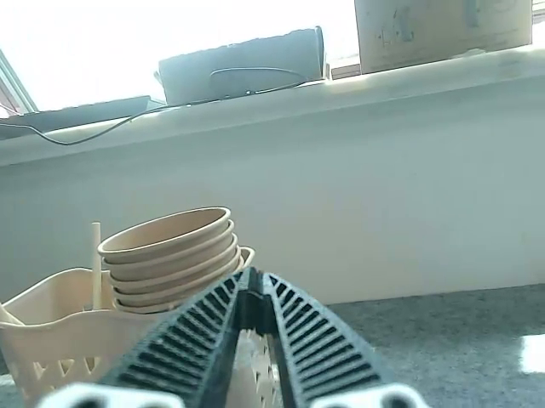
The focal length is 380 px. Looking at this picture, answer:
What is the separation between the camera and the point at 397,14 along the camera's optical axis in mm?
451

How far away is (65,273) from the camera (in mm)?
275

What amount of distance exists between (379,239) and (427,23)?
260mm

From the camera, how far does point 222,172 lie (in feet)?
1.592

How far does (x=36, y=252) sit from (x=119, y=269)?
44.6 cm

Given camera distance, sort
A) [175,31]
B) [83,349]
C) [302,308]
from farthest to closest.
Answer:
1. [175,31]
2. [83,349]
3. [302,308]

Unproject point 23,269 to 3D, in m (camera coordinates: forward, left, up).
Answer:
(0.557, 0.375, -0.095)

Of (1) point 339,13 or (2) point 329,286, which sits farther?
(1) point 339,13

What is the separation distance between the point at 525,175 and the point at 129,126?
0.463m

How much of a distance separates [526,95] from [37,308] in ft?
1.625

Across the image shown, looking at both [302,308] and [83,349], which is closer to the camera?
[302,308]

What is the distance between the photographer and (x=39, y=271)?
55.4 cm

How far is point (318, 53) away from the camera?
398 millimetres

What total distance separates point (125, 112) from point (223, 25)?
1.336ft

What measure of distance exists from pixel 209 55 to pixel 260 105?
0.258 feet

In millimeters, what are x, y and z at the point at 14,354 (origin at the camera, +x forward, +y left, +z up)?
(212, 149, -84)

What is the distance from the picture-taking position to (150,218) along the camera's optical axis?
20.23 inches

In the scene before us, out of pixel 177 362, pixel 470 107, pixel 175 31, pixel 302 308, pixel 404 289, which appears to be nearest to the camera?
pixel 177 362

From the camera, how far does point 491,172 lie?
443 millimetres

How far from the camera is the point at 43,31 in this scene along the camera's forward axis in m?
0.824

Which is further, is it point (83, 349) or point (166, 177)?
point (166, 177)

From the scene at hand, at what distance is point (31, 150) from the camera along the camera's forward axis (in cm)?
47.5

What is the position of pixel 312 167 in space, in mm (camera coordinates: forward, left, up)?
(468, -38, 46)
